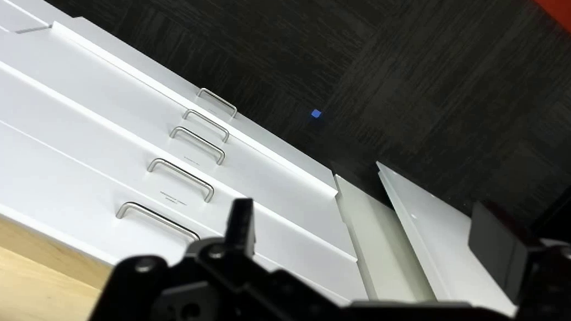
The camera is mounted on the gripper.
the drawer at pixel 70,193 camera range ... 0.50m.
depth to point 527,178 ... 1.37m.
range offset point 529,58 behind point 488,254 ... 1.07m.
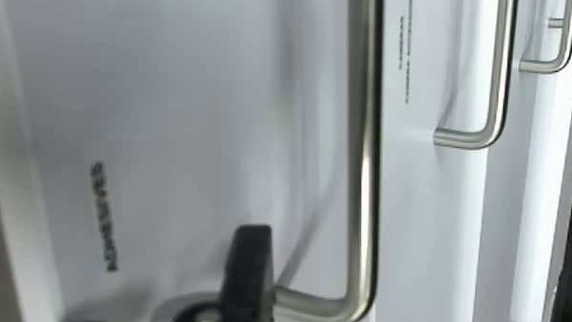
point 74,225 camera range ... 0.12m.
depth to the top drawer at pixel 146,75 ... 0.13m.
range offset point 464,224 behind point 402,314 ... 0.08m.
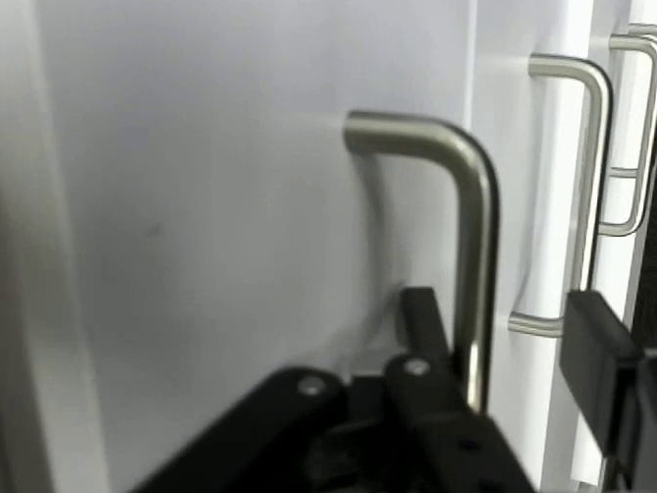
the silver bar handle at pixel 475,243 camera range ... 0.13m.
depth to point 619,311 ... 0.62m.
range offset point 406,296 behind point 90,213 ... 0.08m.
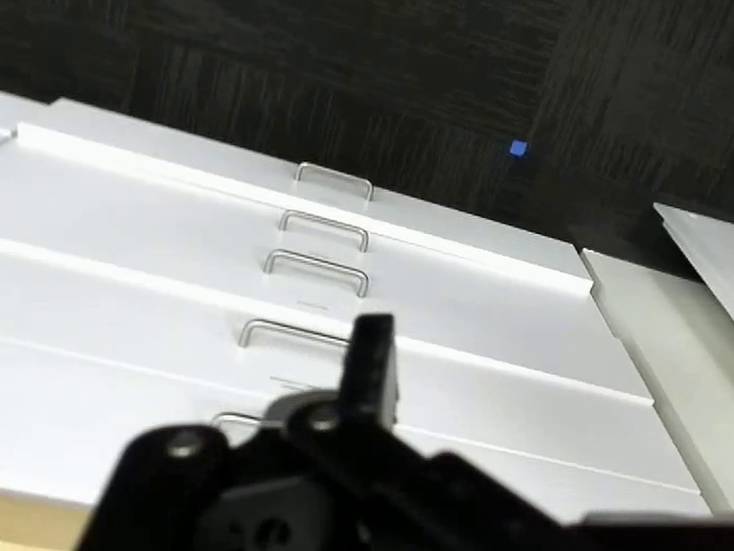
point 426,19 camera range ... 1.19m.
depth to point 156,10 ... 1.21m.
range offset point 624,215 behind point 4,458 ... 0.78m.
